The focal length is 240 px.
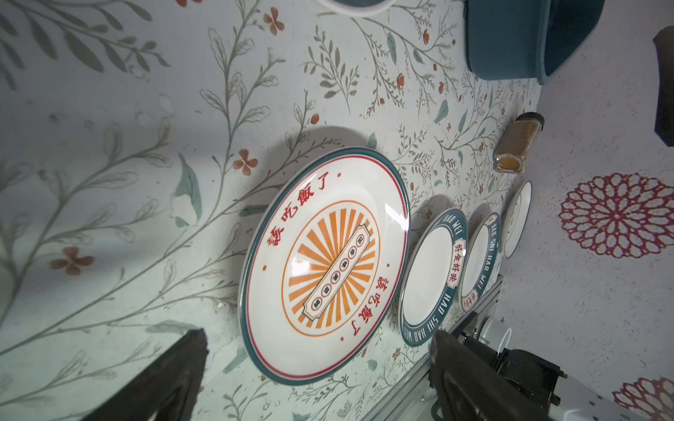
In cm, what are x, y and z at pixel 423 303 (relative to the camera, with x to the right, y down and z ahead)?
(15.3, 12.8, 33.6)

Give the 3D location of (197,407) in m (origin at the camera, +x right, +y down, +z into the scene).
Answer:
(-0.077, 0.122, 0.154)

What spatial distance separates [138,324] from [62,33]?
122mm

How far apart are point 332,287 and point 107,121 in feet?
0.580

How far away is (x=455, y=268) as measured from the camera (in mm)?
370

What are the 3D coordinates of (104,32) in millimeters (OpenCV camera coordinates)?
(-84, -66, 93)

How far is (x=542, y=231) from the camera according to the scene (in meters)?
0.600

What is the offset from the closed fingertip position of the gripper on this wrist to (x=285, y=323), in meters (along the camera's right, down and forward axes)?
(-0.023, 0.031, 0.085)

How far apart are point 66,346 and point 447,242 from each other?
38.9cm

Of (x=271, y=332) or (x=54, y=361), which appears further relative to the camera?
(x=271, y=332)

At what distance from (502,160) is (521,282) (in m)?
0.436

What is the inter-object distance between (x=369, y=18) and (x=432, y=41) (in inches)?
3.76

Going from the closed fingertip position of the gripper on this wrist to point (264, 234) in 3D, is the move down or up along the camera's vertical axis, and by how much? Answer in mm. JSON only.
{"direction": "up", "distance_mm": 37}

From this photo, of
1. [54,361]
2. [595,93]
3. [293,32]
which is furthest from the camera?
[595,93]

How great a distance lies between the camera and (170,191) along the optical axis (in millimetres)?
118

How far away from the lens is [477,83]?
1.030ft

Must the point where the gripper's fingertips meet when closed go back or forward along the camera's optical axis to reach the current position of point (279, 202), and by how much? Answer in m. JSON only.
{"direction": "forward", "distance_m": 0.044}

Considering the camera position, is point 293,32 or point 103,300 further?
point 293,32

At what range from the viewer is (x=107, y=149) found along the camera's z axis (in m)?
0.101

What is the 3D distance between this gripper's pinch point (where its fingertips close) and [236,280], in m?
0.078

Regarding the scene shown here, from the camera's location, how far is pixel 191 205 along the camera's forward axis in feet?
0.412

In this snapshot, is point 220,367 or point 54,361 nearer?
point 54,361

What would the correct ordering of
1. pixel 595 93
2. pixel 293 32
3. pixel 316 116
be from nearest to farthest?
pixel 293 32, pixel 316 116, pixel 595 93

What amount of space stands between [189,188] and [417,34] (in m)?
0.229

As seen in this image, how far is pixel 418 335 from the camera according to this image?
1.068ft

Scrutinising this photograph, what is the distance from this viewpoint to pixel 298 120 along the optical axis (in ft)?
0.512

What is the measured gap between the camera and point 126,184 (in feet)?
0.351
